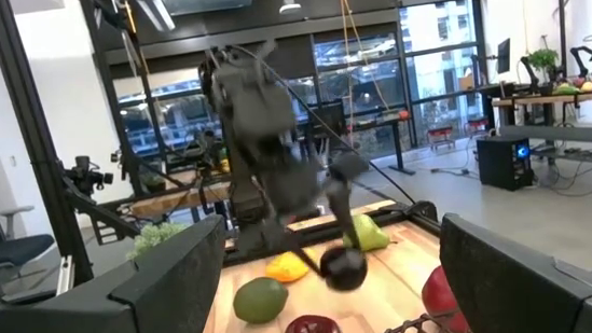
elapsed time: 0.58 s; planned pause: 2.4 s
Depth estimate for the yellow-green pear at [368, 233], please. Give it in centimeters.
68.3
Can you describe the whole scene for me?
This looks like a robotics lab or workshop with large windows and a pale floor. In front, a dark robot arm blurred by motion hangs over a surface with several fruit-like items on it. Other benches and equipment stand in the background.
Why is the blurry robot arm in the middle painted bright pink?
It isn't pink; it's black or dark grey.
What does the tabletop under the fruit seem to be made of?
It seems to be made of light-coloured wood.
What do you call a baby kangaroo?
A joey
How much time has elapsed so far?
The elapsed time is 0.58 s.
